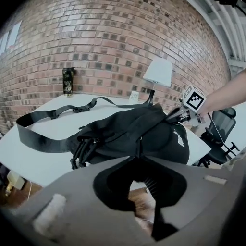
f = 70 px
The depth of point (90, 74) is 0.471 meters.
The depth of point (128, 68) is 0.480 meters.
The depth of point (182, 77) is 0.531 meters.
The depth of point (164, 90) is 0.605 meters.
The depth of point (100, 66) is 0.451 meters.
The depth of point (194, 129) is 1.014 meters.
